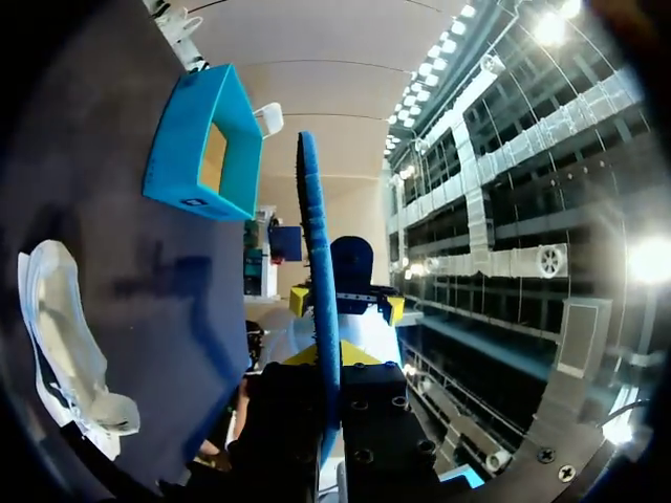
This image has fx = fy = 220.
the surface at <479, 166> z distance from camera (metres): 3.725
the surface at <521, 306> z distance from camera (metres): 3.309
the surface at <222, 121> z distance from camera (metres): 0.519
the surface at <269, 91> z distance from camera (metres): 1.655
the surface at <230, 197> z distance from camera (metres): 0.653
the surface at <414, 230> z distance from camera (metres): 6.721
